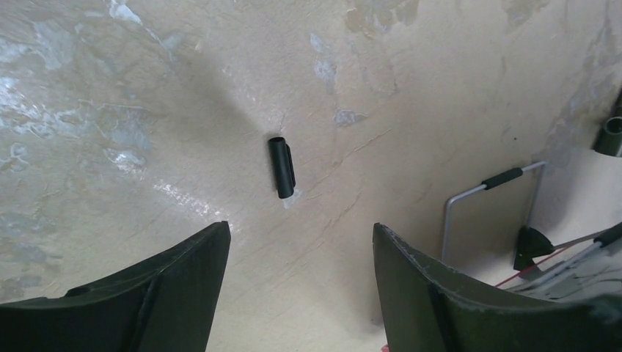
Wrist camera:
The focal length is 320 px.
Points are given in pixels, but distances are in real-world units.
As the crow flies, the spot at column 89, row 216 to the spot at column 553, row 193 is 50.4 cm.
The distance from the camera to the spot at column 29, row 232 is 16.8 cm.
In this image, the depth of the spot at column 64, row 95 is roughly 15.1 cm.
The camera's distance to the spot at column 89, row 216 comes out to 17.8 cm.
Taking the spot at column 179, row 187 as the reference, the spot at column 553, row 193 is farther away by 22.0 cm.
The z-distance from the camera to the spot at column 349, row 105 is 22.3 cm.
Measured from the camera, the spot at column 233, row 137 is 19.6 cm away.
